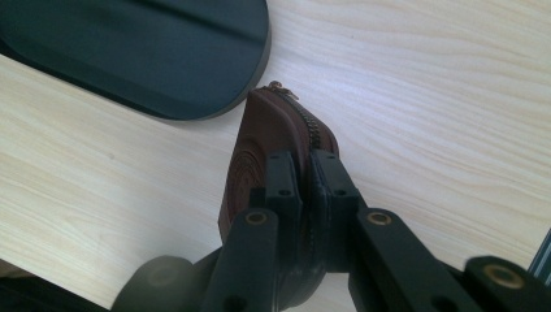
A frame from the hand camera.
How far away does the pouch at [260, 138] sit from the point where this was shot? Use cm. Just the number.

16.9

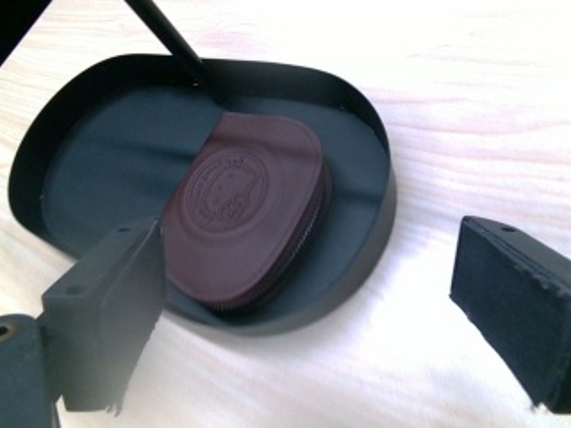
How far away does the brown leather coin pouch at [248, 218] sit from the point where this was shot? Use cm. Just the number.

19.4

